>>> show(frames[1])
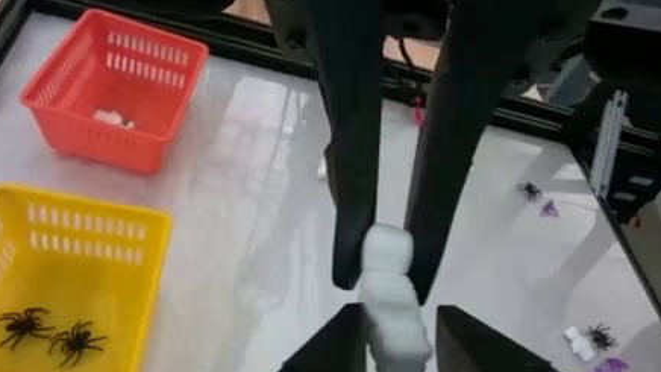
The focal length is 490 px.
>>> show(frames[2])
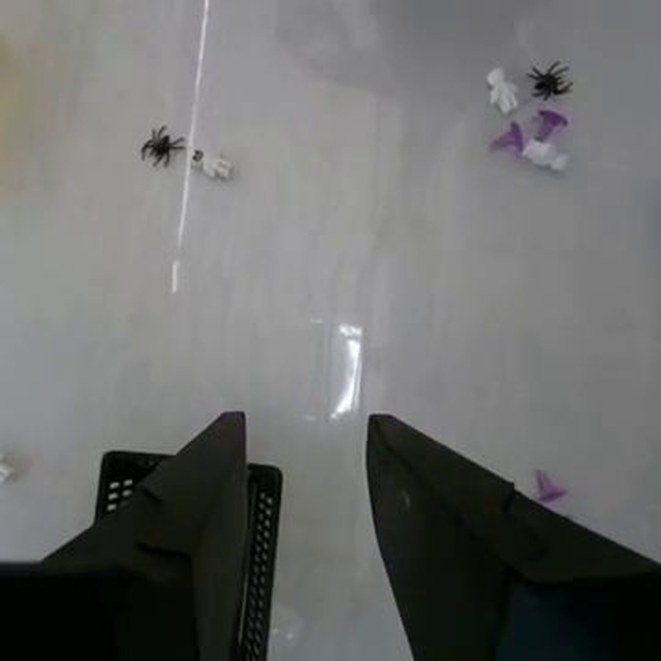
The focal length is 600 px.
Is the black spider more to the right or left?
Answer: left
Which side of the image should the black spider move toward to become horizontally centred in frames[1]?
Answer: right
